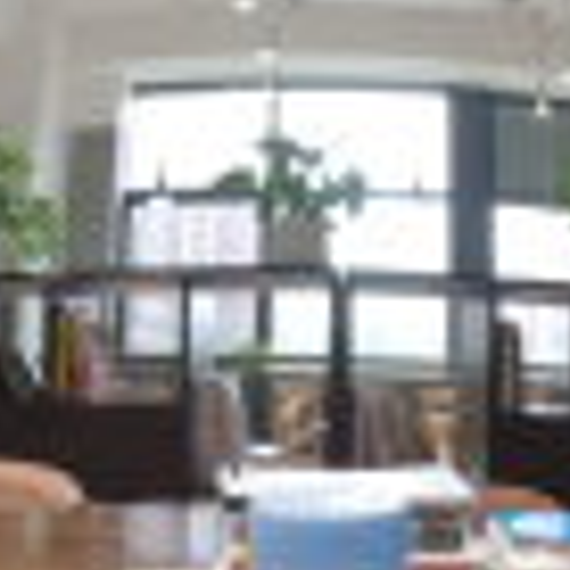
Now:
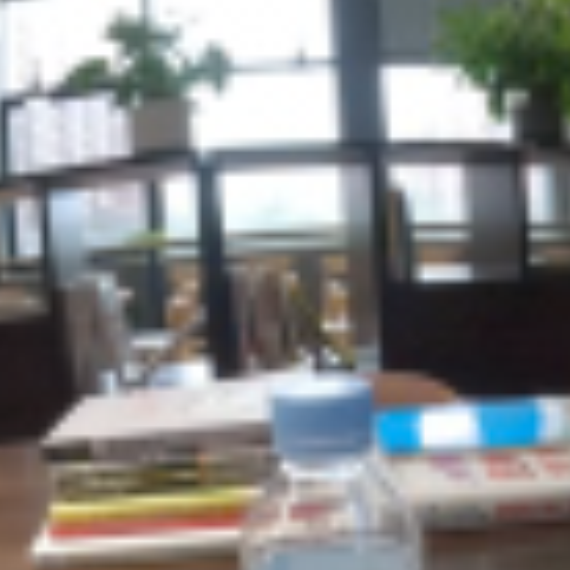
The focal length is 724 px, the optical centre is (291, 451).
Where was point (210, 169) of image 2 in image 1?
[345, 287]
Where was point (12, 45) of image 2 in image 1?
[140, 141]
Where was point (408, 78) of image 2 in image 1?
[521, 217]
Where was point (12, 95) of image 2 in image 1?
[136, 190]
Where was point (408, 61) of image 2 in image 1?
[522, 201]
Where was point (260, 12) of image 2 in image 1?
[385, 139]
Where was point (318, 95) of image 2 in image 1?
[431, 226]
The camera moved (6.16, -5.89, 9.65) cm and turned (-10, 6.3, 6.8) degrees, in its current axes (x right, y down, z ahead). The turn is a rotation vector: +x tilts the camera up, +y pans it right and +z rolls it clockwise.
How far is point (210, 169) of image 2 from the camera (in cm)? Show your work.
In image 1: (345, 287)
Lens distortion: too large to triangulate
Depth by eye ≈ 153.7 cm
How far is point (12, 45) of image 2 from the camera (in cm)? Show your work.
In image 1: (140, 141)
Lens distortion: too large to triangulate
Depth by eye ≈ 541.3 cm
